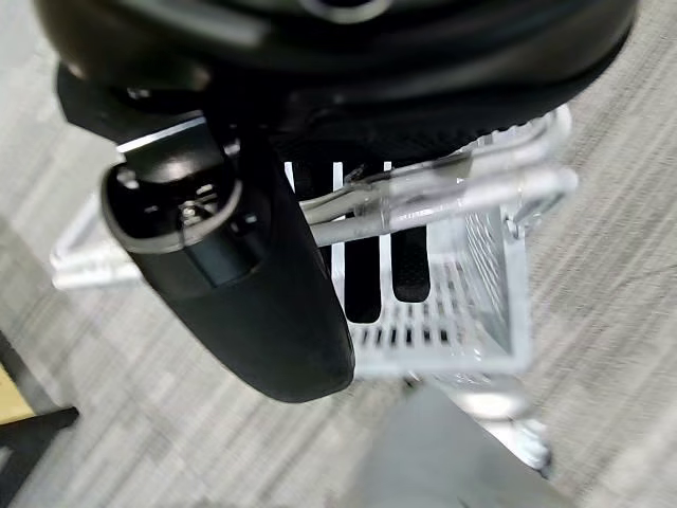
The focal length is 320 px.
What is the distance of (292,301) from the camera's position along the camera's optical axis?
61 millimetres

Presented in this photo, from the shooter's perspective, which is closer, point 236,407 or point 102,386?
point 236,407

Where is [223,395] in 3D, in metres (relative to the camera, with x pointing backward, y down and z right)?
(-0.675, 0.281, -0.241)

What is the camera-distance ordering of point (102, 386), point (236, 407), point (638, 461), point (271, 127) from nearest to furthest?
point (271, 127)
point (638, 461)
point (236, 407)
point (102, 386)

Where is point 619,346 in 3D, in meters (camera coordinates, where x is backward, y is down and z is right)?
(-0.508, 0.135, 0.454)

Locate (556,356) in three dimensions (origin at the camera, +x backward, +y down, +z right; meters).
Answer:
(-0.528, 0.155, 0.366)

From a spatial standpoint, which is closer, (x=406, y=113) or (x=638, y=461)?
(x=406, y=113)

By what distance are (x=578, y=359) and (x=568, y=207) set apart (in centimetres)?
25.5

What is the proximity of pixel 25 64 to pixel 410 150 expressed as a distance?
1496mm

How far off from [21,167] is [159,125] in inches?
50.82

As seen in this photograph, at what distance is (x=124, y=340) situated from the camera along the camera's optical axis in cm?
76.2

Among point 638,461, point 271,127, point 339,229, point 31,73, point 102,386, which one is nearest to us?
point 271,127

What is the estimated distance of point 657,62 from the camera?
0.54m

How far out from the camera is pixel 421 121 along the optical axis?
0.06 metres

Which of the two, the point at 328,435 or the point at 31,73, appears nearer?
the point at 328,435

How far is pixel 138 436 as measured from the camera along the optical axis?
0.72 m

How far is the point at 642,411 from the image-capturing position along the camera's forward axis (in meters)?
0.49

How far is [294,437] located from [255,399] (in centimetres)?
10.9

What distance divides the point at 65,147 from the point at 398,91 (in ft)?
3.89

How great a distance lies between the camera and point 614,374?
505 millimetres

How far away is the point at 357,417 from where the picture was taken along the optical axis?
1.956 feet

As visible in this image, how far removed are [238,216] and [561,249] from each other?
638mm

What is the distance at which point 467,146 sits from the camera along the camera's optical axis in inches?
3.41
